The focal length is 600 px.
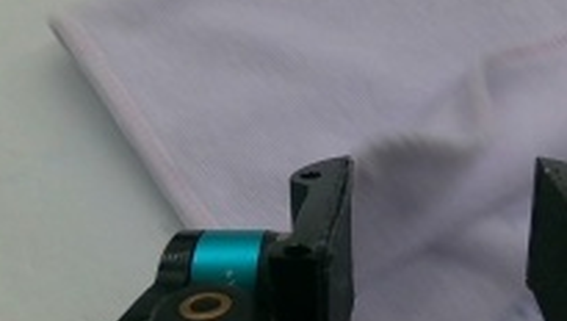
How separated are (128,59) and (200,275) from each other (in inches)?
5.34

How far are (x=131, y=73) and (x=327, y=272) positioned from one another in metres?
0.14

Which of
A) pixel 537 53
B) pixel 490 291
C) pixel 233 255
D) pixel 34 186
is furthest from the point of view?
pixel 537 53

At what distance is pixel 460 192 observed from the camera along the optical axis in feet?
0.53

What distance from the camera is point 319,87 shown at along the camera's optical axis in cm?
19.5

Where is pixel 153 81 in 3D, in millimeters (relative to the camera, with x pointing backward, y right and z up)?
(-198, -40, 25)

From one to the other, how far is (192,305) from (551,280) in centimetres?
5.7

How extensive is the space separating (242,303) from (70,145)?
0.419 feet

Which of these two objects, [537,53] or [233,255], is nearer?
[233,255]

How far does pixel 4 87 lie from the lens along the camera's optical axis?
19.9 centimetres

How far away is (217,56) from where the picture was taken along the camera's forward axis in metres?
0.20

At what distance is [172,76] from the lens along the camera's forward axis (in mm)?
200

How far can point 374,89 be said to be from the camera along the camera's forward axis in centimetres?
19.3

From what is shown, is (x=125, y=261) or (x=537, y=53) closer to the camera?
(x=125, y=261)

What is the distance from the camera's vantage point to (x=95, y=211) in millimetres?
172

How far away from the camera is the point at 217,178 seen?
6.92 inches

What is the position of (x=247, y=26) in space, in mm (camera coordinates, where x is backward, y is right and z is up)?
(-213, -11, 46)

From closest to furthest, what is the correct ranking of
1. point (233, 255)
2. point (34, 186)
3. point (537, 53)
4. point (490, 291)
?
point (233, 255), point (490, 291), point (34, 186), point (537, 53)

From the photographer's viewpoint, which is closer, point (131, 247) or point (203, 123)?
point (131, 247)

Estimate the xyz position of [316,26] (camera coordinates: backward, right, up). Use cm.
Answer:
(-21.2, 1.2, 4.7)

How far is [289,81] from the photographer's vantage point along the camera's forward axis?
19.7 centimetres

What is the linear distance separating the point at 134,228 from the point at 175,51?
66mm

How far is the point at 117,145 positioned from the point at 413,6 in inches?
4.42
